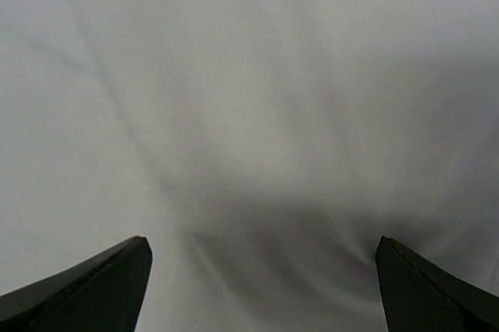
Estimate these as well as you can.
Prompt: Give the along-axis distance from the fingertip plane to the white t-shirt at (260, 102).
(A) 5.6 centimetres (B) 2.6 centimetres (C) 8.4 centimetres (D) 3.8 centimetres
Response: (D) 3.8 centimetres

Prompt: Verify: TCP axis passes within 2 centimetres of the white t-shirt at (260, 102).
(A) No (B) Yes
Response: (A) No

